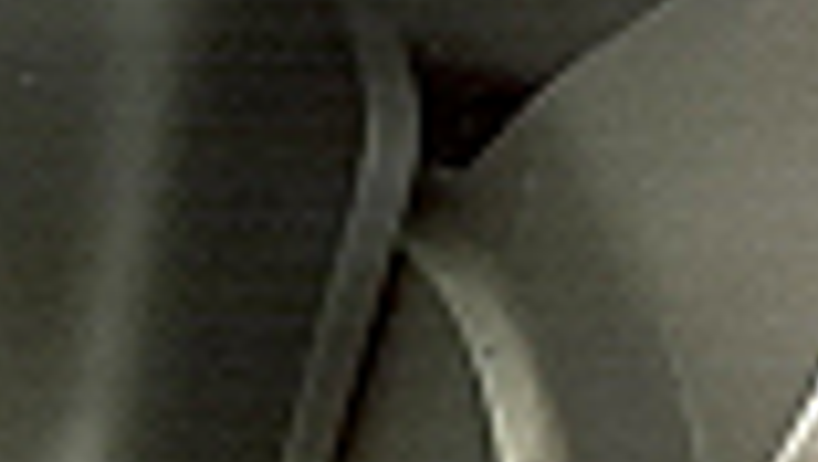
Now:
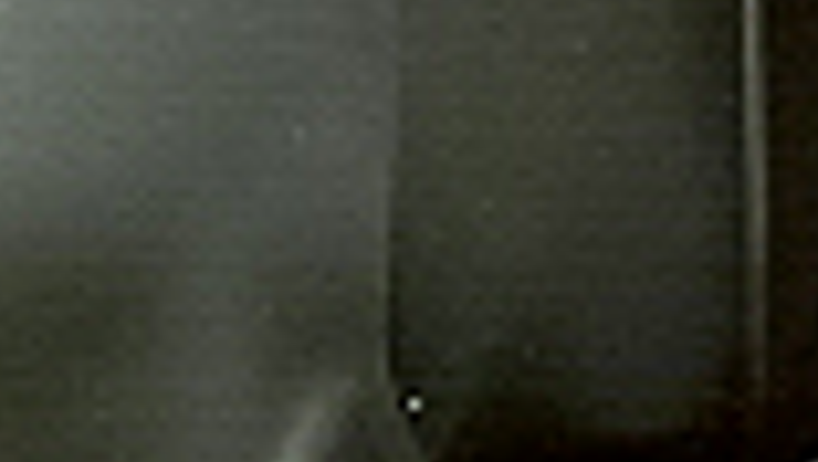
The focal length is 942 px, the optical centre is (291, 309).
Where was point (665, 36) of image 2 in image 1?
out of view
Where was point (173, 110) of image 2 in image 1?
out of view
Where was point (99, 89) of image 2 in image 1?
out of view
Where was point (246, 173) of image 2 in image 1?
out of view
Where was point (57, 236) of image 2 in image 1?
out of view
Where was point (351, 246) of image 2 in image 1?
out of view
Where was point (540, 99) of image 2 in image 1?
out of view
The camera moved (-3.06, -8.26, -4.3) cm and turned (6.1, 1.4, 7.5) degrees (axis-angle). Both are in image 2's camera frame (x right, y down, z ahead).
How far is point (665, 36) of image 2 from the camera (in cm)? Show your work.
Same point in image 1: out of view, so can't triangulate
Depth ≈ 32.2 cm
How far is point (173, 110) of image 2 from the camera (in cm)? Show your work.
Same point in image 1: out of view, so can't triangulate
Depth ≈ 20.2 cm
